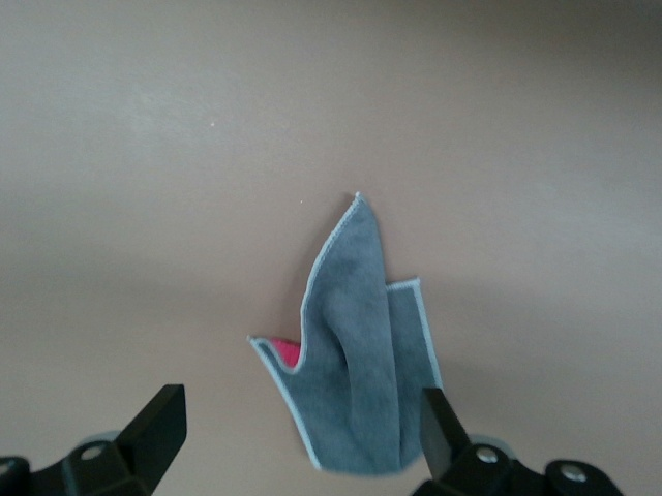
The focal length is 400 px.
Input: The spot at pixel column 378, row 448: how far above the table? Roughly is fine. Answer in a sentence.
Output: Measured up from the table, the spot at pixel column 378, row 448 is at 23 mm.
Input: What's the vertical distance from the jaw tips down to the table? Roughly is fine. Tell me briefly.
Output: The fingertips are 207 mm off the table.
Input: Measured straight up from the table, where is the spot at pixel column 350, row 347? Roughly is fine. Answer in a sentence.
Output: Relative to the table, the height of the spot at pixel column 350, row 347 is 34 mm.
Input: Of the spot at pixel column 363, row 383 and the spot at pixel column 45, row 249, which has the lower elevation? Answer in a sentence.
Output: The one that's lower is the spot at pixel column 45, row 249.
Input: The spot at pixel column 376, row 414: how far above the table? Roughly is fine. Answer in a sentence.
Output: Measured up from the table, the spot at pixel column 376, row 414 is at 30 mm.
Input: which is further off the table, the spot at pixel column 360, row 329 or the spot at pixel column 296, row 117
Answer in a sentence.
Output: The one that's higher is the spot at pixel column 360, row 329.
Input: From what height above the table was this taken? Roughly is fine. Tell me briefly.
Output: The camera is 362 mm above the table.
